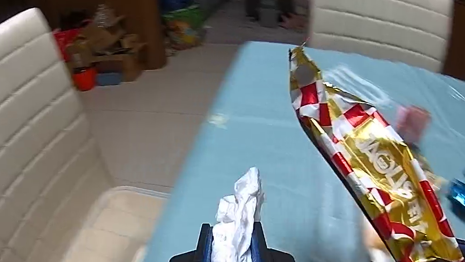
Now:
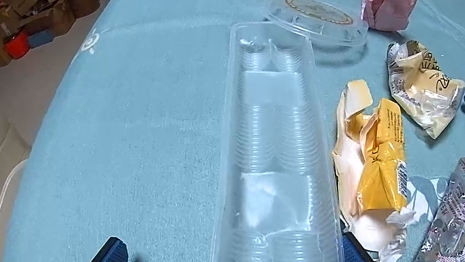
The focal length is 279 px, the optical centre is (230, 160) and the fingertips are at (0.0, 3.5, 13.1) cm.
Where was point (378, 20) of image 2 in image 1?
[402, 136]
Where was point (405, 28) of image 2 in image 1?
[419, 142]
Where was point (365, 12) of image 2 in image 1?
[395, 129]
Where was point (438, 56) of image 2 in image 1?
[438, 162]
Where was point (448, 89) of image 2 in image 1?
[435, 184]
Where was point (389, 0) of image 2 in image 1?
[409, 126]
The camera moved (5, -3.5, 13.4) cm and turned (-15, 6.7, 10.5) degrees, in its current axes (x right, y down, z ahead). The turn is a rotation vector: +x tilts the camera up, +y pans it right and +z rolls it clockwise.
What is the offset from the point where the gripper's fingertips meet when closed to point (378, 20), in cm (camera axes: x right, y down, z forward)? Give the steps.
In image 1: (402, 136)
Lens distortion: too large to triangulate
Depth by eye ≈ 19.6 cm
Right of the camera ≈ 12.8 cm
Down from the camera ≈ -12.2 cm
Offset = (right, down, depth) - fingertips = (12.8, -12.2, 19.6) - (0.0, 3.5, 13.1) = (12.8, -15.7, 6.5) cm
Between the fingers? no
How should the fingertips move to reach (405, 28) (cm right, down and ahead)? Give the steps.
In image 1: (419, 142)
Lens distortion: too large to triangulate
Depth by eye ≈ 19.7 cm
Right of the camera ≈ 16.0 cm
Down from the camera ≈ -12.0 cm
Offset = (right, down, depth) - fingertips = (16.0, -12.0, 19.7) - (0.0, 3.5, 13.1) = (16.0, -15.5, 6.6) cm
Between the fingers? no
